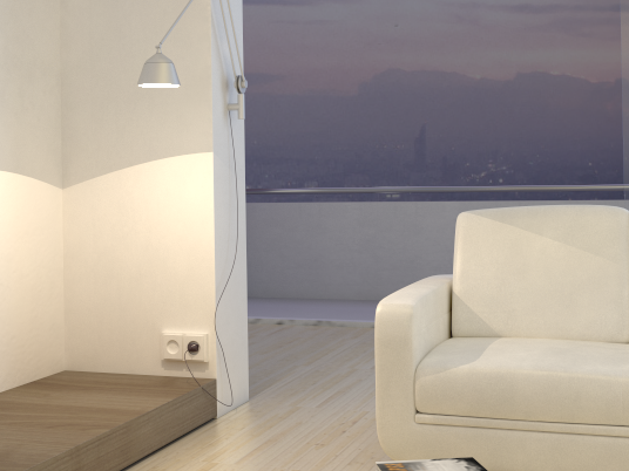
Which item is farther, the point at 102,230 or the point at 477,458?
the point at 102,230

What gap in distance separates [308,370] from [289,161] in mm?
6021

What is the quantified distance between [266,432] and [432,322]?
82 cm

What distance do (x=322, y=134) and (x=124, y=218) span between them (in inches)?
277

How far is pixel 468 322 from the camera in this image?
3920mm

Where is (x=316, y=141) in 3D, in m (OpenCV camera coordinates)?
(0.02, -1.02, 11.24)

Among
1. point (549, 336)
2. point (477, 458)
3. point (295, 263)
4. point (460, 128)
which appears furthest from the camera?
point (460, 128)

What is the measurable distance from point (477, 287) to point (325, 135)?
7.48 metres

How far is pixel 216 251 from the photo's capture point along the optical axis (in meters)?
4.26

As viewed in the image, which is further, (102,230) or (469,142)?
(469,142)

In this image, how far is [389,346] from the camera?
3452 mm

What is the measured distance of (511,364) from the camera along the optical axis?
3.36 metres

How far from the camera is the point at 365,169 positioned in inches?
452

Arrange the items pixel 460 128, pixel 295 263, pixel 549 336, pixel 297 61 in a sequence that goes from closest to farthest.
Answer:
pixel 549 336 → pixel 295 263 → pixel 297 61 → pixel 460 128

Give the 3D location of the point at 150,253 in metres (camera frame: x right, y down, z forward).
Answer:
(-0.68, 0.08, 4.33)

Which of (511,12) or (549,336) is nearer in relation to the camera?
(549,336)

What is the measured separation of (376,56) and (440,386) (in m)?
8.43

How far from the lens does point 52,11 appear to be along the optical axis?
4.34 m

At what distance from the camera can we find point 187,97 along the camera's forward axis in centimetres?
424

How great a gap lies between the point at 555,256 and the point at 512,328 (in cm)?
31

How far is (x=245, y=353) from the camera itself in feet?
15.0

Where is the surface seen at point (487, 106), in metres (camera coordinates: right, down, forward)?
(2.00, -1.50, 12.02)

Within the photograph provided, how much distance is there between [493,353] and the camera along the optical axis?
11.5 ft
